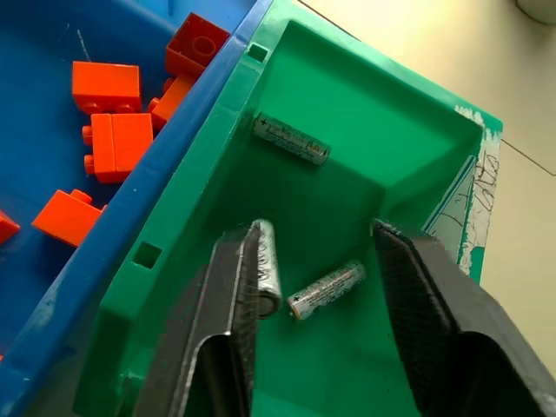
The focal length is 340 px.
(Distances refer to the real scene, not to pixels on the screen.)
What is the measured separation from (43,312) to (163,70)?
0.485 feet

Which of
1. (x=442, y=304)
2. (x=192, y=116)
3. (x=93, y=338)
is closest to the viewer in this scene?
(x=442, y=304)

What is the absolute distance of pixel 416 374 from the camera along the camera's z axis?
6.9 cm

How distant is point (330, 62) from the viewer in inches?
6.22

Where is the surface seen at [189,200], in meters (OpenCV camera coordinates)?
(-0.026, -0.002, 0.108)

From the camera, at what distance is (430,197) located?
176 mm

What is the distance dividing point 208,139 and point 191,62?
0.279ft

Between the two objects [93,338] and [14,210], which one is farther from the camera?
[14,210]

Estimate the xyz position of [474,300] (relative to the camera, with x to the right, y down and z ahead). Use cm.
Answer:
(3.6, 1.7, 6.1)

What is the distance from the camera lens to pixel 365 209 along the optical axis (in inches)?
8.57

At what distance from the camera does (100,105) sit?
171 millimetres

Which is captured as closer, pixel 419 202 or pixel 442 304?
pixel 442 304

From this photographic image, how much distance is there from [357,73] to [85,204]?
0.136 m

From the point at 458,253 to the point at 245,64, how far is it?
0.370 ft

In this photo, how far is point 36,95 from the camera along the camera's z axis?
0.567ft

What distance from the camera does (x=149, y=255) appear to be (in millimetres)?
100

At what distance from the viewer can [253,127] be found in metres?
0.203
